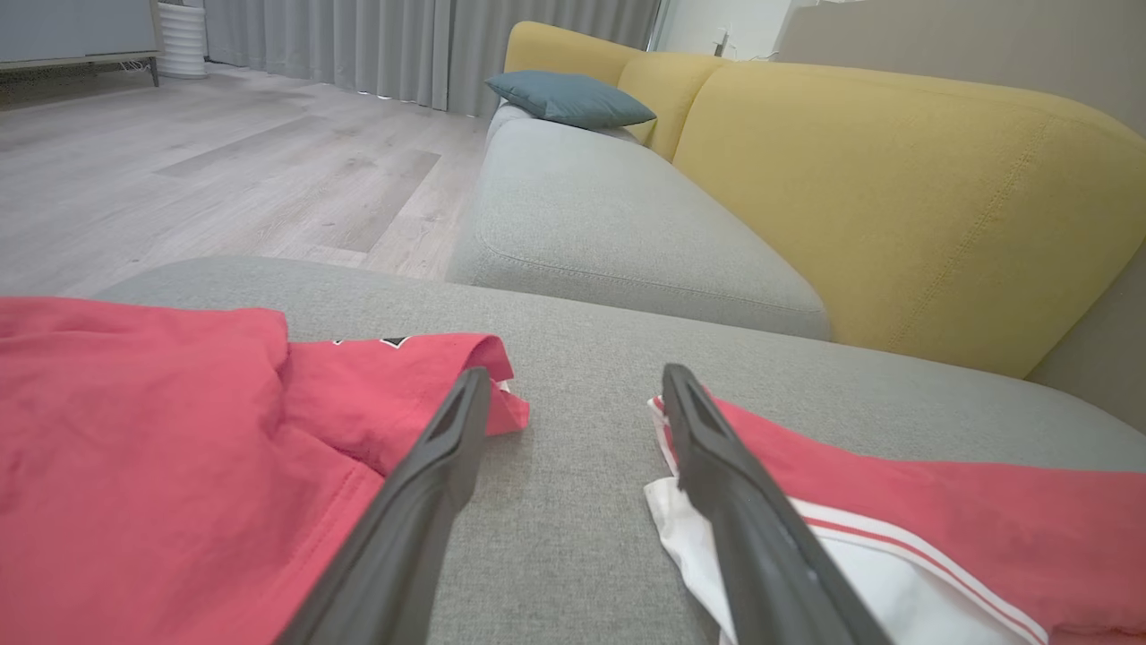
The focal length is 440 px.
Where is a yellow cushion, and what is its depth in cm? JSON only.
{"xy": [941, 193], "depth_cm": 55.6}
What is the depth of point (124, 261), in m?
0.885
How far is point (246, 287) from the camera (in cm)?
31.3
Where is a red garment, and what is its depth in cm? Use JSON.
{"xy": [204, 440], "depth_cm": 15.1}
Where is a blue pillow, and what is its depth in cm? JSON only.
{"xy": [570, 99], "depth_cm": 147.9}
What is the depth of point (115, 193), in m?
1.109
